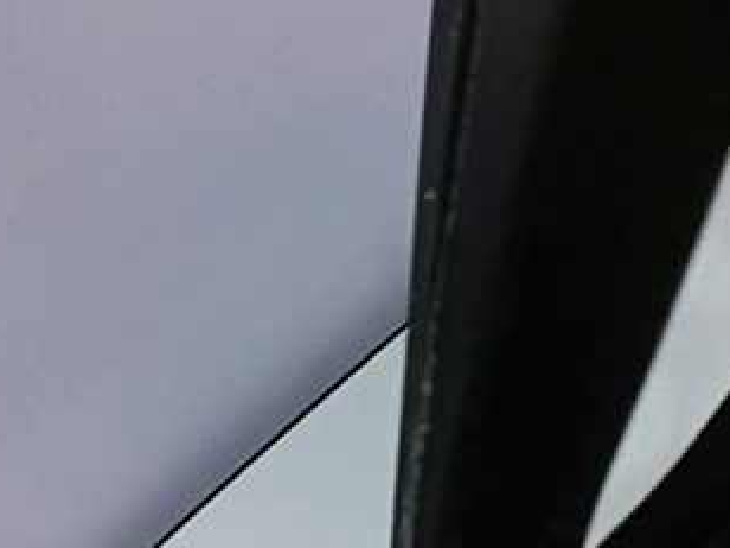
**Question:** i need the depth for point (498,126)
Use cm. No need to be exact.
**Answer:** 4 cm.

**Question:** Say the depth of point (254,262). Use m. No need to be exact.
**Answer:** 0.65 m.

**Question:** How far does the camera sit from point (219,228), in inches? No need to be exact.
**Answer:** 25 in.

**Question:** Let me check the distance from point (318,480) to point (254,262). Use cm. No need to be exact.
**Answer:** 18 cm.

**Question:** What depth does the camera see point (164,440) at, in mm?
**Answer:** 640 mm.

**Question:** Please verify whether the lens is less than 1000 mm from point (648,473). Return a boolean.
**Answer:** True

